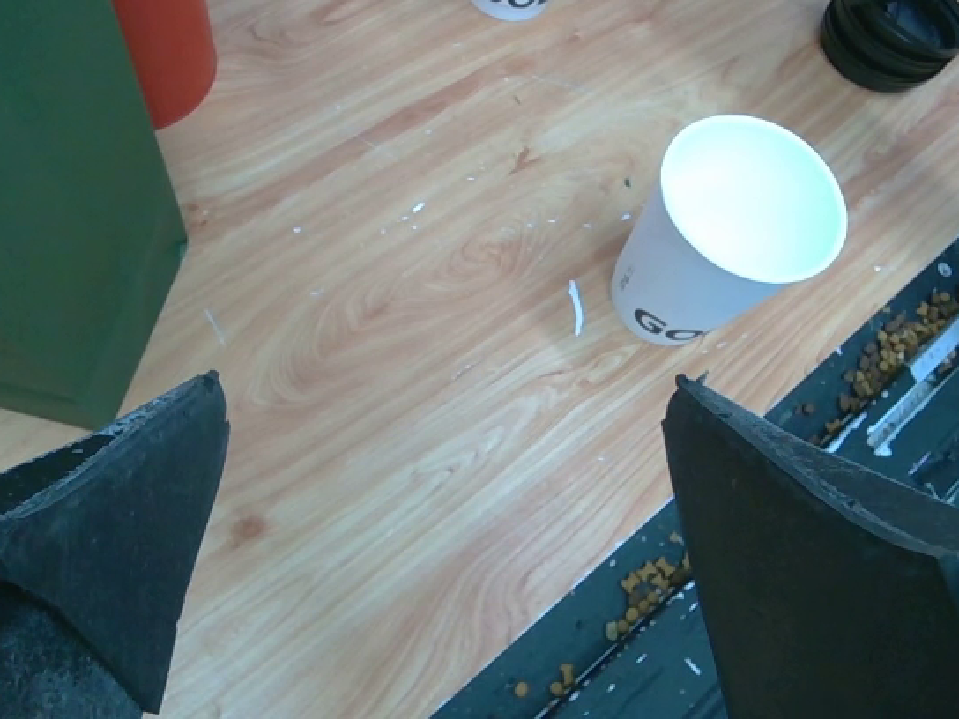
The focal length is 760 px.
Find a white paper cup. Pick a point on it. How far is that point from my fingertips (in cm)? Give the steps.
Where the fingertips would meet: at (445, 392), depth ≈ 14.9 cm
White paper cup: at (743, 224), depth ≈ 34.6 cm
Forward = object depth - fingertip depth = 34.6 - 14.9 = 19.7 cm
Right of the fingertips ≈ 13.4 cm
Down from the fingertips ≈ -5.3 cm
Total distance = √(forward² + right² + down²) = √(19.7² + 13.4² + (-5.3)²) = 24.4 cm
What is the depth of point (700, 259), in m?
0.329
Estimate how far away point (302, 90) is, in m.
0.465
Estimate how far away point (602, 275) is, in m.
0.442
